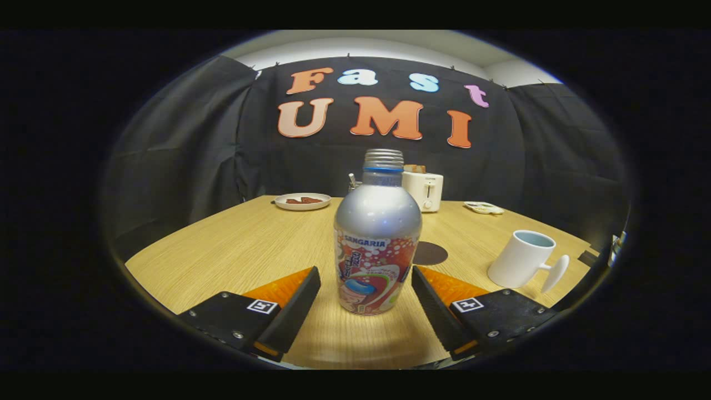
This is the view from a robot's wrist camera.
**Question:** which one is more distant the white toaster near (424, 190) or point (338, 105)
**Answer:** point (338, 105)

